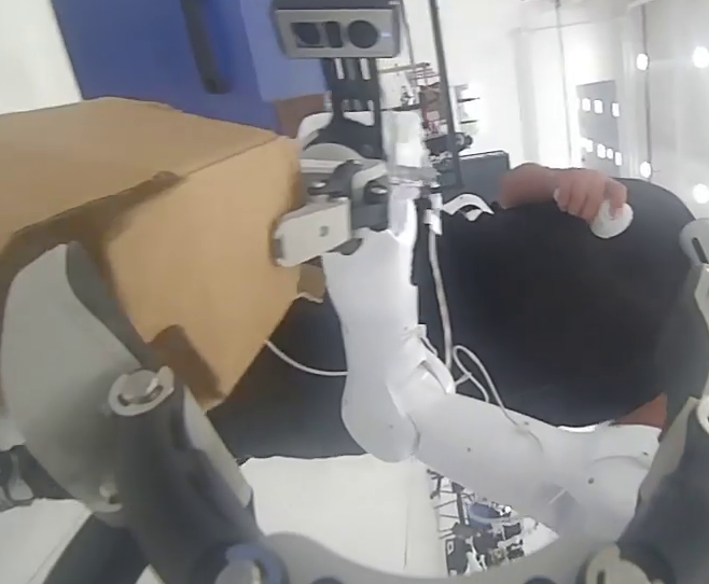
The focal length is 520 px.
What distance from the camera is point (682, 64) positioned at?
578.5 cm

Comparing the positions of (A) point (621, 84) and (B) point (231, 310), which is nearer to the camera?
(B) point (231, 310)

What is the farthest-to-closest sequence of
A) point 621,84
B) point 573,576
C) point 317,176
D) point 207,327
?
point 621,84 → point 317,176 → point 207,327 → point 573,576

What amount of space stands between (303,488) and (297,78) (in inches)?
98.90

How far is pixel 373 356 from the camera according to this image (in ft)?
1.813

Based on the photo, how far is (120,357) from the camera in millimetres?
90

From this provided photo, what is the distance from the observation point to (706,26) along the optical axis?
17.472ft

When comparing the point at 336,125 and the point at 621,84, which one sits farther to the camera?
the point at 621,84

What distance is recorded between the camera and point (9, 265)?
12.8cm

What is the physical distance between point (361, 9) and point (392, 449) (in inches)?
18.49

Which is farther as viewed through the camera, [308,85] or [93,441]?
[308,85]

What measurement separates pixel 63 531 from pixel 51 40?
1.275 meters

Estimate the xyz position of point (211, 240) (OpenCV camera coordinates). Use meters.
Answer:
(-0.045, -0.017, 0.174)

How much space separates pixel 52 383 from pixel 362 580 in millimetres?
58

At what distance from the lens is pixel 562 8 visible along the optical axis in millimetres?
6500

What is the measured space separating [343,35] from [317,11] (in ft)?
0.059

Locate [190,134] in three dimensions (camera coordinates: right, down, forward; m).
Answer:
(-0.058, -0.056, 0.189)

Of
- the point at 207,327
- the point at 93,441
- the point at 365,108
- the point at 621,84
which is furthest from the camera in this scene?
the point at 621,84

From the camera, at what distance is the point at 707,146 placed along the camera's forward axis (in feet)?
18.313

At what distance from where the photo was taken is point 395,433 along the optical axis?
22.83 inches

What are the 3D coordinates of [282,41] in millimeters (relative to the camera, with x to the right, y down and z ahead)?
(-39, -135, 275)

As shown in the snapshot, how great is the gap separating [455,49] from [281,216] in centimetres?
731.6

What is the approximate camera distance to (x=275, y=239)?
218mm
